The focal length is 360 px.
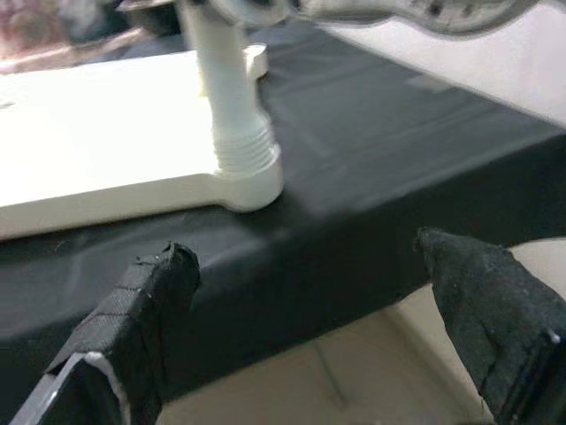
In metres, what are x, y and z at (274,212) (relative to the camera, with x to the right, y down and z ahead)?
(-0.008, -0.001, 0.253)

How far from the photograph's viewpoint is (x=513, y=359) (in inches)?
2.67

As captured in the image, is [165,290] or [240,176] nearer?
[165,290]

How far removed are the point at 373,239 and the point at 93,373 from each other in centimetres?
22.7

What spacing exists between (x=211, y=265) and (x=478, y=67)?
0.402 meters

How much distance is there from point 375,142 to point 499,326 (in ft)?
0.837

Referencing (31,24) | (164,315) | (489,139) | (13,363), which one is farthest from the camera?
(31,24)

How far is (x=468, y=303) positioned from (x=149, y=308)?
0.230 feet

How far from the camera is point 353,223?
0.255 meters

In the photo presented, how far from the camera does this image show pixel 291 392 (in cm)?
83.7

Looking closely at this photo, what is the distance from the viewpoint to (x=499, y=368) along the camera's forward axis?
72mm

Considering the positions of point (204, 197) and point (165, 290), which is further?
point (204, 197)

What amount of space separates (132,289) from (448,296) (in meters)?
0.075

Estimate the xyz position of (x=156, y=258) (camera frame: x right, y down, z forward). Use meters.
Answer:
(-0.032, 0.011, 0.089)

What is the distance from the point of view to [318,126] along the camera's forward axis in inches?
13.72

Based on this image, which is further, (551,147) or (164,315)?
(551,147)

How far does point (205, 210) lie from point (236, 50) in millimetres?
113

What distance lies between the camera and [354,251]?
26.4cm

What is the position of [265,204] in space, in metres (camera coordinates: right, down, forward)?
(-0.015, -0.007, 0.259)

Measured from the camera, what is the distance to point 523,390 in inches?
2.60

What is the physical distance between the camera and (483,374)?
0.076 m

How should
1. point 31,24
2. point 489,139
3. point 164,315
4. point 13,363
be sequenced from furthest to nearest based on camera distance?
point 31,24 → point 489,139 → point 13,363 → point 164,315

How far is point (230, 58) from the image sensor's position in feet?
0.690
